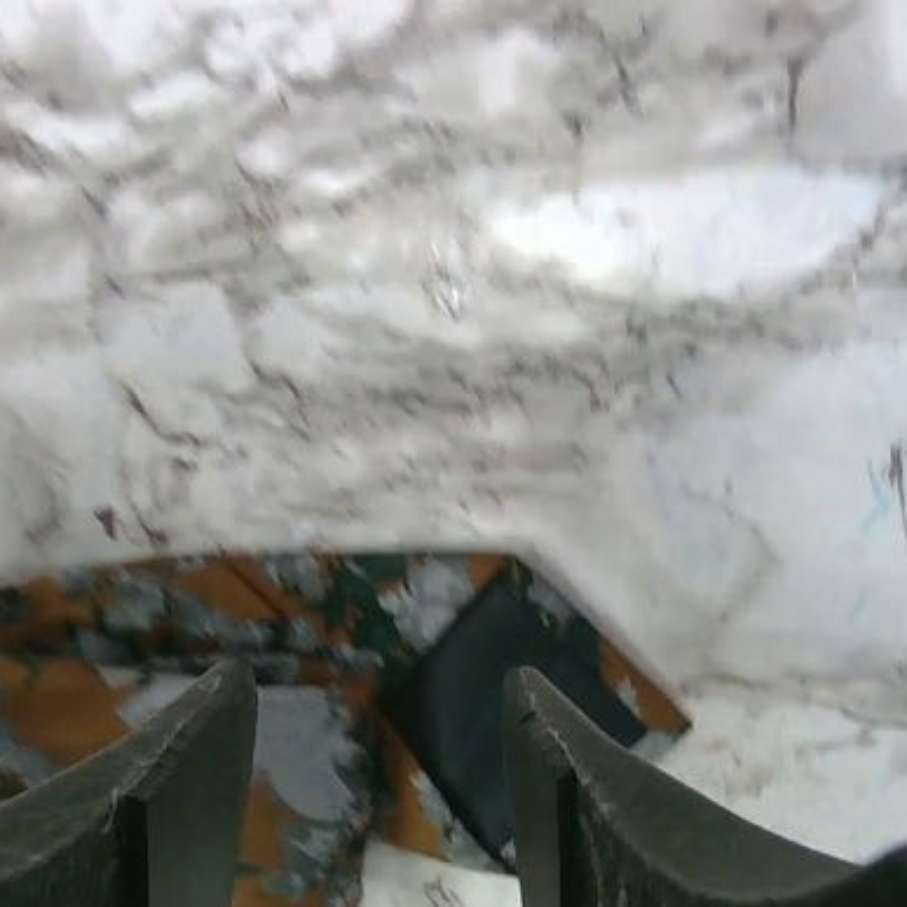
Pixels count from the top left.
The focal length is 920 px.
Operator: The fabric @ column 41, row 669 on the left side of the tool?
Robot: Yes.
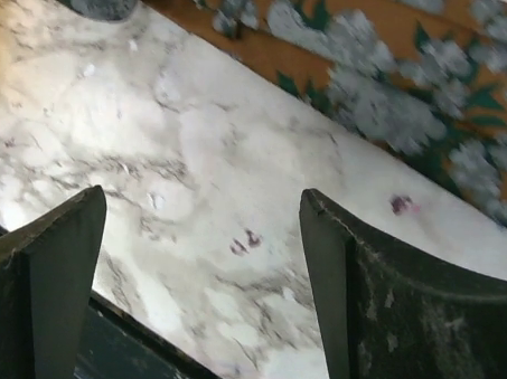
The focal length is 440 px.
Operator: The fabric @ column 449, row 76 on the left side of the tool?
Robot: No.
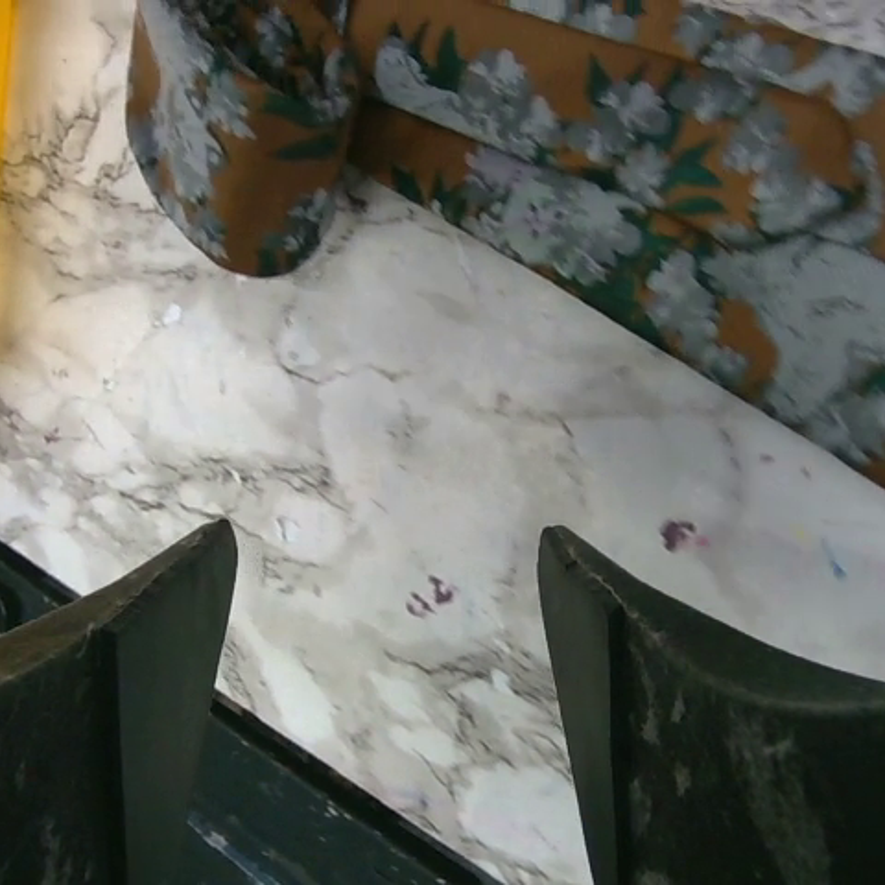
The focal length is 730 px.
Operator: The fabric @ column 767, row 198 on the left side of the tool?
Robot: No.
